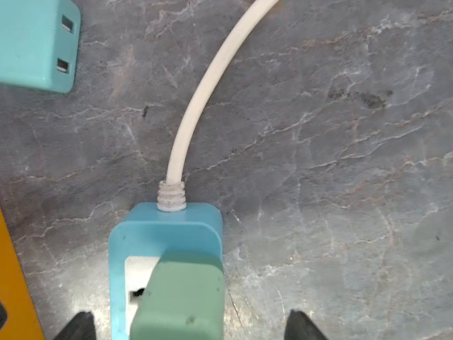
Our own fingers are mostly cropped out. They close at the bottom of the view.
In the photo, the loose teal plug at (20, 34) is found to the left of the gripper.
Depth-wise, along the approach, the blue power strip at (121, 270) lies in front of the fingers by 3.3cm.
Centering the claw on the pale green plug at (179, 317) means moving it 0.2cm to the left and 1.5cm up.
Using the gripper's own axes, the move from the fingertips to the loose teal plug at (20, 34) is 7.0cm to the left, 7.4cm up and 7.7cm forward.
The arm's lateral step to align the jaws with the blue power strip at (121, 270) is 2.7cm to the left.
